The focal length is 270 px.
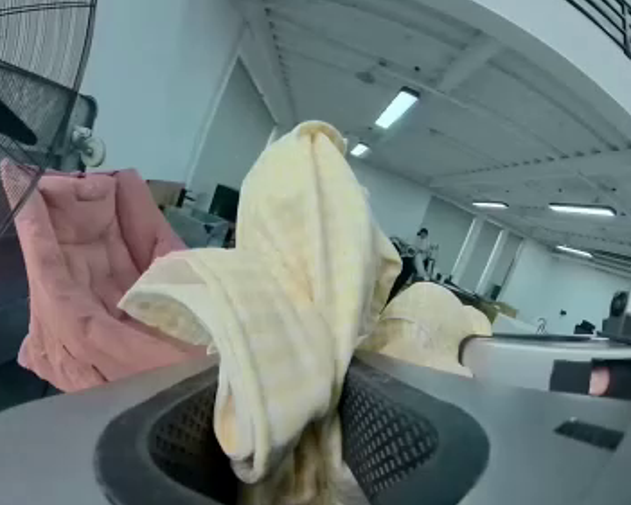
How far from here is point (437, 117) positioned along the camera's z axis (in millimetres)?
3271

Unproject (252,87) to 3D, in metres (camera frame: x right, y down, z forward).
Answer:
(-0.881, -2.397, 3.422)

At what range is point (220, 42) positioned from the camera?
1.893 meters

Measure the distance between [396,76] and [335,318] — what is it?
10.080 ft

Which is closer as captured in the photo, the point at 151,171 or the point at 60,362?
the point at 60,362

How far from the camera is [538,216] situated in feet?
14.367

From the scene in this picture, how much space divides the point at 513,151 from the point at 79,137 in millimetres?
4536

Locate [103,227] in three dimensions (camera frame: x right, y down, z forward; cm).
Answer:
(-75.1, -7.4, 79.5)

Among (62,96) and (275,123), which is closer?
(62,96)

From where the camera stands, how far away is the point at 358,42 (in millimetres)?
2261

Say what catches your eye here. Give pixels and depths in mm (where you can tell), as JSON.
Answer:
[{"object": "cloth", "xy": [283, 301]}, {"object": "pink chair", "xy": [88, 274], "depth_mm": 712}]

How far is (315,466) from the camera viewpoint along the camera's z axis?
0.096 meters

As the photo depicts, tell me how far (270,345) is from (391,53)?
3.058 meters

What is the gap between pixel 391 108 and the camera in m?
2.838

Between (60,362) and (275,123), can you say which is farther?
(275,123)

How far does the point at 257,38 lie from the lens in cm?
237.9

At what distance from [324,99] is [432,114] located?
1.837 m

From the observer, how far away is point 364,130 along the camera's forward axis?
4.703 meters
